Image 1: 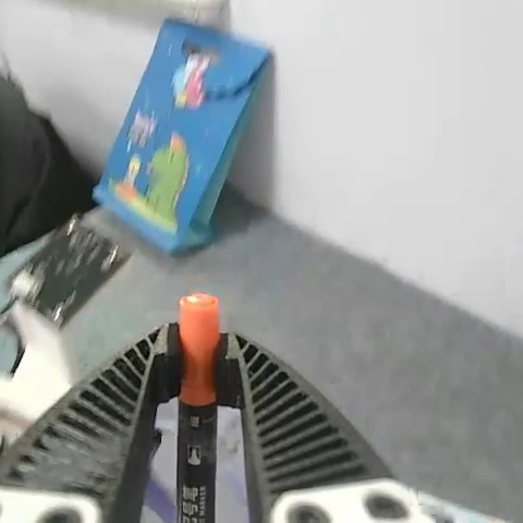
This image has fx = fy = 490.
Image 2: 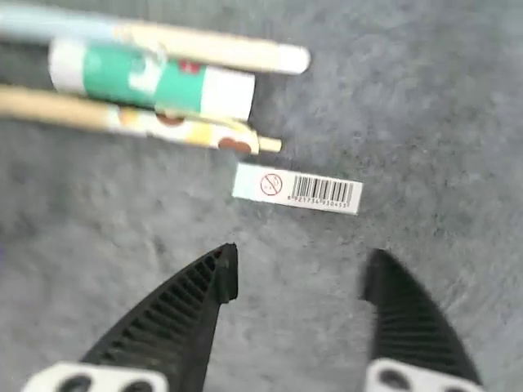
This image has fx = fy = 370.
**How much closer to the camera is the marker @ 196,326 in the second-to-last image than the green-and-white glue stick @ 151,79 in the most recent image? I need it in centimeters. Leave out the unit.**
3.5

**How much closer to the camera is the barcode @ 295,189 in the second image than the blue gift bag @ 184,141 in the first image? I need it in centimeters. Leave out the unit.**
46.6

